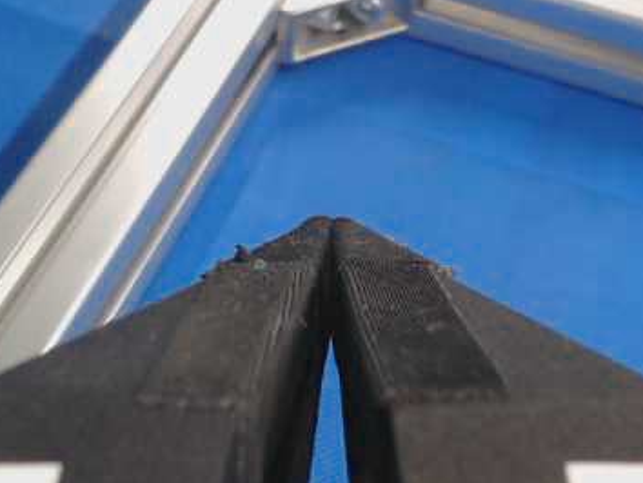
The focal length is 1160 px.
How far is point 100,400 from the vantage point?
0.08m

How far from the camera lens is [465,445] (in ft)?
0.24

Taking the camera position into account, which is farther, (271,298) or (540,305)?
(540,305)

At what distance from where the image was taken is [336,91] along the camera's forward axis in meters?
0.30

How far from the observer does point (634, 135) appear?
11.91 inches

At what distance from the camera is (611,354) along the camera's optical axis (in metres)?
0.26

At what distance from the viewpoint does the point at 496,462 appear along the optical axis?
0.07m

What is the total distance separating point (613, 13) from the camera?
0.29 meters

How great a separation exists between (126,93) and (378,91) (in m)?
0.07

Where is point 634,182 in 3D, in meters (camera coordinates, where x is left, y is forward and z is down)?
(-0.079, 0.292, -0.015)

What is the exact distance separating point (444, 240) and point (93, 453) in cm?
21.0

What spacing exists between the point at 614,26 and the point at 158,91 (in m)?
0.12

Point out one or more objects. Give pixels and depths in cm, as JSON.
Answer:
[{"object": "bracket", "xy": [346, 4], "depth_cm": 29.6}]

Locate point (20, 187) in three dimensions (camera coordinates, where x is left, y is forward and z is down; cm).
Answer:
(6.2, 23.8, -1.1)

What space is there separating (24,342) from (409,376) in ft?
0.49

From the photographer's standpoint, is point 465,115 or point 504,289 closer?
point 504,289

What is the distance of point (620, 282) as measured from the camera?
0.893ft

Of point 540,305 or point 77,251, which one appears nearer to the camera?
point 77,251
